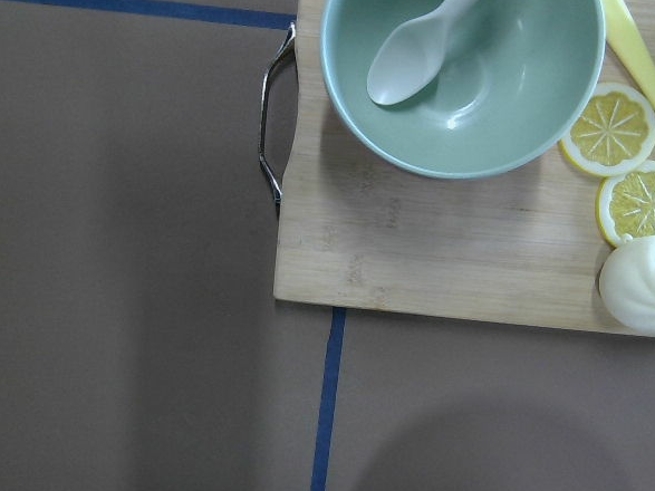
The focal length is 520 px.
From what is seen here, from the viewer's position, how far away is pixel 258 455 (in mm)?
347

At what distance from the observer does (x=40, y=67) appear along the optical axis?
339mm

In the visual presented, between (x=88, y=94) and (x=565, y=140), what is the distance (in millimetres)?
307

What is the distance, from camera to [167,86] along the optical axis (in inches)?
13.22

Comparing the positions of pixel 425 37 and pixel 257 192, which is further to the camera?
pixel 257 192

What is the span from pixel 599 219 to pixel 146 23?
316 mm

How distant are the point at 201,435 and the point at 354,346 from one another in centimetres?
11.9

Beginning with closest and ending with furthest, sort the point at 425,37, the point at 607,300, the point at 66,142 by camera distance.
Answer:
the point at 425,37, the point at 607,300, the point at 66,142

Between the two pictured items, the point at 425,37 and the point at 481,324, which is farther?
the point at 481,324

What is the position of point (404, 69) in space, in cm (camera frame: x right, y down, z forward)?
(4.4, -10.0, 29.2)

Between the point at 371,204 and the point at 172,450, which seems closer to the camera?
the point at 371,204

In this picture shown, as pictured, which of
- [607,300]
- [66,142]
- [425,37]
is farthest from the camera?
[66,142]

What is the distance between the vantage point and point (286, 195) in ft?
1.080

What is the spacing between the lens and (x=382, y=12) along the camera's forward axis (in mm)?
286

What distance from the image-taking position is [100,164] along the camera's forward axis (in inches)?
13.40

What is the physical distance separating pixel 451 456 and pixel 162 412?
7.68 inches

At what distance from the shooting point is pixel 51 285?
34.6 cm

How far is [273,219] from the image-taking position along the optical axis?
1.108 ft

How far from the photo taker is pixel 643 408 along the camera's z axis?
1.101 feet

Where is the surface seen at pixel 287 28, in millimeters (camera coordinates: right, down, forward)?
(-26, -139, 331)

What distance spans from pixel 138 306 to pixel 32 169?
114 millimetres

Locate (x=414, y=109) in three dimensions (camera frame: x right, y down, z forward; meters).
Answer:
(0.052, -0.080, 0.304)

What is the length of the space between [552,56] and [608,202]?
0.106m
